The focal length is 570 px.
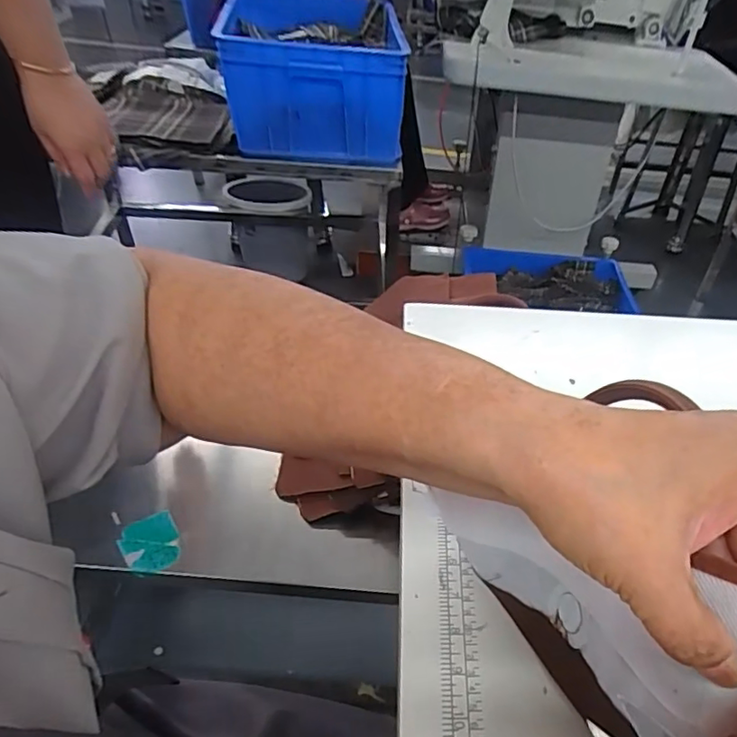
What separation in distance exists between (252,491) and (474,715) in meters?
0.52

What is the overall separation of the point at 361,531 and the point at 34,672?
1.626ft

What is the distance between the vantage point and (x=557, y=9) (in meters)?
1.76

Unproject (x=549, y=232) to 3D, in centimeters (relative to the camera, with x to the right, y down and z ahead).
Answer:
(59.7, -42.5, 189.2)

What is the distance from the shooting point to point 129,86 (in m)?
1.53

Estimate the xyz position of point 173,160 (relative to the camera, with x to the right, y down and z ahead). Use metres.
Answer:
(-0.375, -0.397, 1.306)

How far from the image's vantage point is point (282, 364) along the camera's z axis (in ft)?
0.83

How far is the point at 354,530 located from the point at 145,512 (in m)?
0.26

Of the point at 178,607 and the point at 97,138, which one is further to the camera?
the point at 178,607

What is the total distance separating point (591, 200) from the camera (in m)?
1.79

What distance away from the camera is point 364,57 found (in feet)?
4.06

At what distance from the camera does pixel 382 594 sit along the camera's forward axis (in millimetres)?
631

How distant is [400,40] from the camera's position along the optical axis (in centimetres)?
125.6

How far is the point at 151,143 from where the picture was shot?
1304 millimetres

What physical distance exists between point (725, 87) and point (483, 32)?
613 millimetres

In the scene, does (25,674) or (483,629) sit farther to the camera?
(483,629)

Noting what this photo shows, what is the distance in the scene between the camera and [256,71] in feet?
4.10

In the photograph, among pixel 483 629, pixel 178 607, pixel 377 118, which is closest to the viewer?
pixel 483 629

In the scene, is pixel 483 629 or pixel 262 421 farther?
pixel 483 629

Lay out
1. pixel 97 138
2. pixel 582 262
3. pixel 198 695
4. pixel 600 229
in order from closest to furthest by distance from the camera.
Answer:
1. pixel 198 695
2. pixel 97 138
3. pixel 582 262
4. pixel 600 229

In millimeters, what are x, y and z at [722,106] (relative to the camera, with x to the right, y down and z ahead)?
(908, -654, 1484)

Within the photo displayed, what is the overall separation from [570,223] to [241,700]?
1.75m

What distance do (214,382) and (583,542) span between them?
17.9cm
